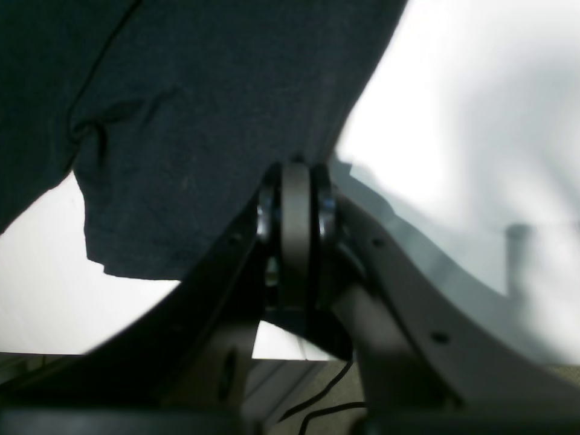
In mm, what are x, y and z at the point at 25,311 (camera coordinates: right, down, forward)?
(-253, 90, 326)

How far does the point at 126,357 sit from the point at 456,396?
50 mm

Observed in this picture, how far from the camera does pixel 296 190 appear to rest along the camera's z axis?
0.318ft

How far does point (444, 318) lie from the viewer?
0.060 m

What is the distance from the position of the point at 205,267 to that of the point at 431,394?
0.052 metres

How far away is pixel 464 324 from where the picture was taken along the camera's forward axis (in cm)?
5.9

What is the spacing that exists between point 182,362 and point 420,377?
0.125ft

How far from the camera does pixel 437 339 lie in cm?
5.6

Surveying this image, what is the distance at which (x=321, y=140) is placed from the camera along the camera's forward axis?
0.455ft

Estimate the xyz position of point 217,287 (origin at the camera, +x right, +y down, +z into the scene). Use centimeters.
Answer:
(-1.5, 1.5, 7.1)

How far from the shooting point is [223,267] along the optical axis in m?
0.077

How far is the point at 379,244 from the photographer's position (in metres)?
0.083

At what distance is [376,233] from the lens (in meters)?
0.087

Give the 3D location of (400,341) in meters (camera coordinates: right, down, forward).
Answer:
(0.020, 0.022, 0.059)

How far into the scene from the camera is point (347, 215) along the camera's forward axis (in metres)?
0.093
